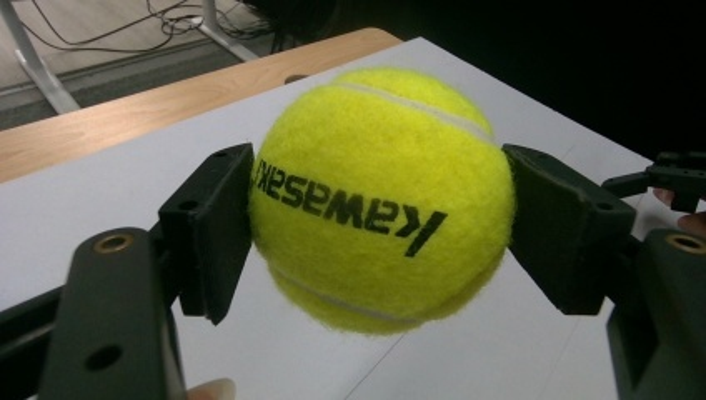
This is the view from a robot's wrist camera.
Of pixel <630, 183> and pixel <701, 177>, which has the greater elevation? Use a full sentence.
Of pixel <630, 183> and pixel <701, 177>, pixel <701, 177> is higher.
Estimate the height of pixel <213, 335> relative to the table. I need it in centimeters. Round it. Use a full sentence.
Measured up from the table, pixel <213, 335> is at 0 centimeters.
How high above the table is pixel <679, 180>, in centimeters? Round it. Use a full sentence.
Measured up from the table, pixel <679, 180> is at 7 centimeters.
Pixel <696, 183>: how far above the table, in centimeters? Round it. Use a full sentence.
Pixel <696, 183> is 7 centimeters above the table.
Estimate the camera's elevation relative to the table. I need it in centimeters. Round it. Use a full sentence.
The camera is 25 centimeters above the table.
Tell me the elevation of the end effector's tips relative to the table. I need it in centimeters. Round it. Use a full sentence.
To bring its tips level with the table, the hand must descend 17 centimeters.
